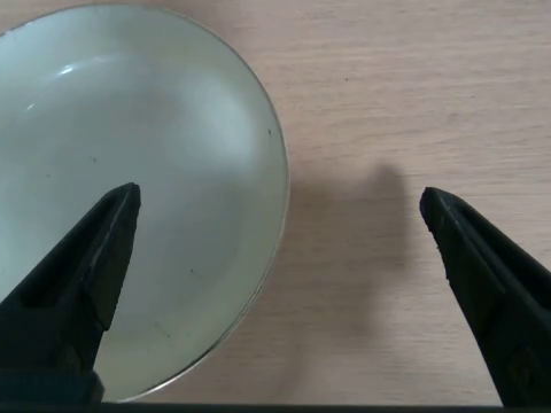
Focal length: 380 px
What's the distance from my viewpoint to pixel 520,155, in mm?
172 mm.

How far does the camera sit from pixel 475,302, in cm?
9.4 cm.

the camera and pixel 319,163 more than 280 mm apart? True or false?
False.

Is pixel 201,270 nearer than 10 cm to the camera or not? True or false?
False.

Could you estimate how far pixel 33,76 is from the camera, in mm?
163 mm.

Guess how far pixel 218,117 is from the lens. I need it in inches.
6.3 in.

